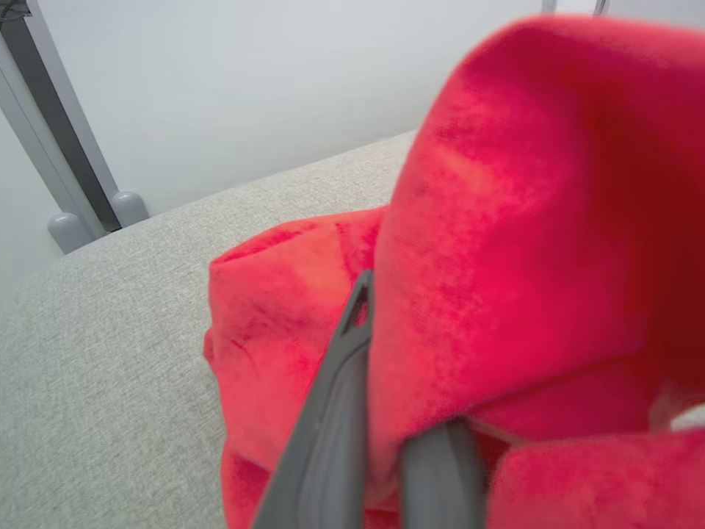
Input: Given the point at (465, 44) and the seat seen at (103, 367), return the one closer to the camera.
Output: the seat seen at (103, 367)
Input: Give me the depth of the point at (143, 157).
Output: around 53.5 cm
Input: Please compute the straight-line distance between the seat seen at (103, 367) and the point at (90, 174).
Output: around 42.8 cm
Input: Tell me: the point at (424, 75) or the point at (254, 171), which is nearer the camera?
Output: the point at (254, 171)
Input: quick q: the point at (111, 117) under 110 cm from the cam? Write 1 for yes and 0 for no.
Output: 1
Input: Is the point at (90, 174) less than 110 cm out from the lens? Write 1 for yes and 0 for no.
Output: 1
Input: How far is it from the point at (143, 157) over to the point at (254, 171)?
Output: around 17.3 cm
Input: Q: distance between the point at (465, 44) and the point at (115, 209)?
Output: around 75.3 cm
